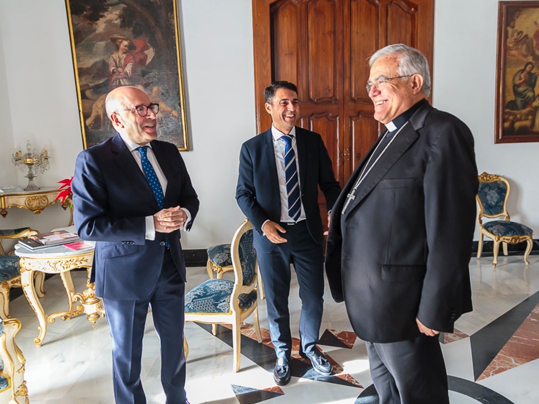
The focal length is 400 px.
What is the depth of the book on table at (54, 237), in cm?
290.2
